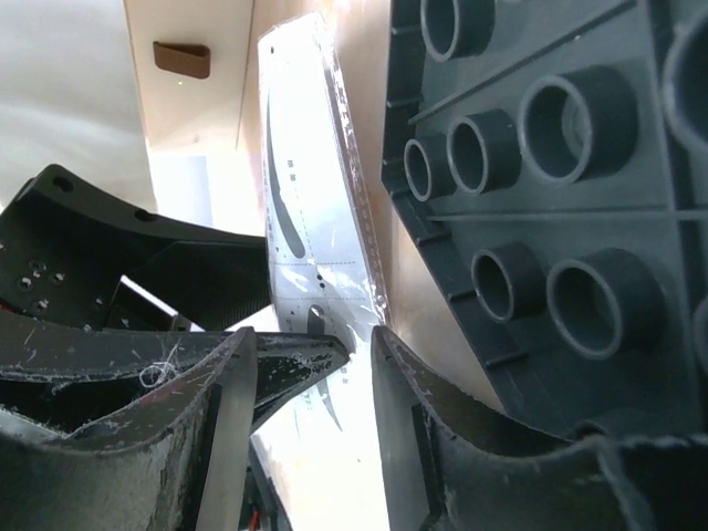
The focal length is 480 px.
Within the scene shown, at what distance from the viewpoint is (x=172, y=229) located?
19.4 centimetres

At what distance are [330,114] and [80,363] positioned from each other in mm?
106

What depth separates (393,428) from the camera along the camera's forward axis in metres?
0.104

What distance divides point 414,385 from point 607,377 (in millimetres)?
39

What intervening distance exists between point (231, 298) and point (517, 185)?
0.537ft

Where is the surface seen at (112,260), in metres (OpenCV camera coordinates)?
(-0.103, -0.002, 0.198)

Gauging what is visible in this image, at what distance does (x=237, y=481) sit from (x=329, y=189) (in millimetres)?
87

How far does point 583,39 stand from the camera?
0.060m

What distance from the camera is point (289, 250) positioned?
0.550ft

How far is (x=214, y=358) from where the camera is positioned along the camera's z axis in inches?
4.27

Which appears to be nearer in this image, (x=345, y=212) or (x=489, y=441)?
(x=489, y=441)

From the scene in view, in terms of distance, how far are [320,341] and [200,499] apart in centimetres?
9.0

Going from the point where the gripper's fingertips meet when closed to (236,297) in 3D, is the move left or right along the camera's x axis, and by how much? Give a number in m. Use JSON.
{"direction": "left", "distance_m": 0.041}

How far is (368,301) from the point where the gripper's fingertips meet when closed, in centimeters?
2.0

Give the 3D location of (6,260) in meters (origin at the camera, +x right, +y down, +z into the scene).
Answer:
(-0.128, -0.002, 0.168)

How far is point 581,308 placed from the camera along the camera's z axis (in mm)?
63

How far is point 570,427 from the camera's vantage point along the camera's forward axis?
71 millimetres

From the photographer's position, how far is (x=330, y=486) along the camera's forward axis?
0.759ft

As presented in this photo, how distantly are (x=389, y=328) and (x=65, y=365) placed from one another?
0.098 meters

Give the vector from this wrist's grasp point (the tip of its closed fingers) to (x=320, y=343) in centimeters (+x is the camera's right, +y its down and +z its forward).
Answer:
(0.1, 0.5, 1.3)

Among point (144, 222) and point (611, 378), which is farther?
point (144, 222)

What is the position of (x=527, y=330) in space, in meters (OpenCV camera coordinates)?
(0.028, 0.010, 0.078)

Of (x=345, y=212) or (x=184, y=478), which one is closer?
(x=184, y=478)

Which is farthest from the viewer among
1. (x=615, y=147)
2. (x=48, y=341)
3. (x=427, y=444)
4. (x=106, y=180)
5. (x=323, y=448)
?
(x=106, y=180)

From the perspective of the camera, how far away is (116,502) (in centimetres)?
5.0

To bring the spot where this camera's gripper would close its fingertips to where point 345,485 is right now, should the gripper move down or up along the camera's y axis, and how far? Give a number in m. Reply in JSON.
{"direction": "down", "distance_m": 0.074}

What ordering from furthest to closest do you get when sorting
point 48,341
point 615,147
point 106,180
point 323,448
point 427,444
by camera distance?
point 106,180, point 323,448, point 48,341, point 427,444, point 615,147
